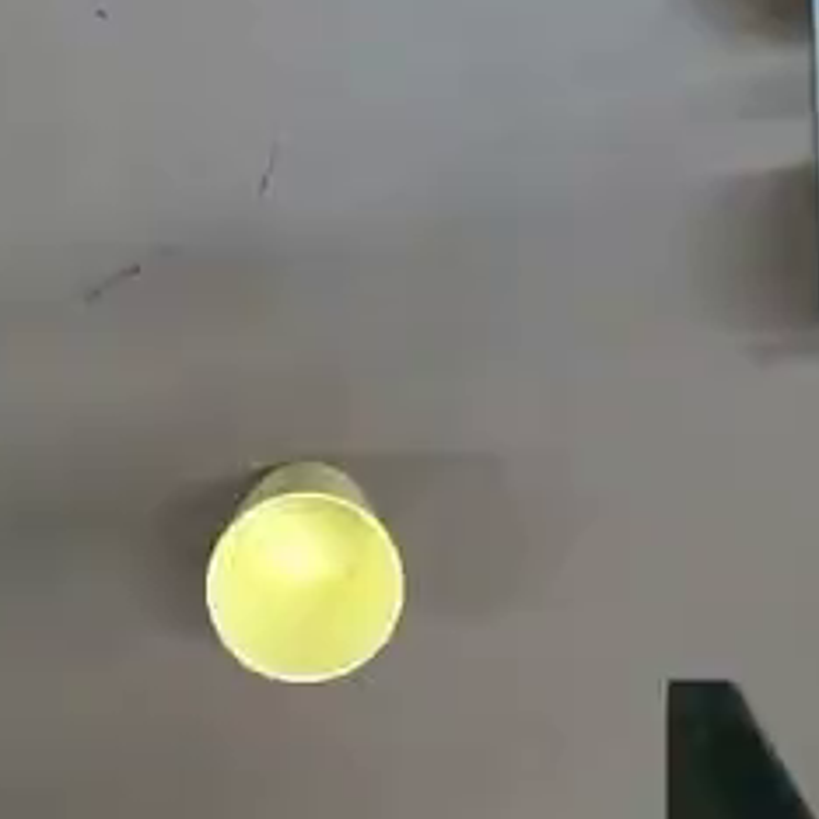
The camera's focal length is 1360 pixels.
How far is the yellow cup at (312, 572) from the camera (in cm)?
54.0
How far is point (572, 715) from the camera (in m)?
0.613
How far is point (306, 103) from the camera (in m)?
0.586
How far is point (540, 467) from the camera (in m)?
0.602
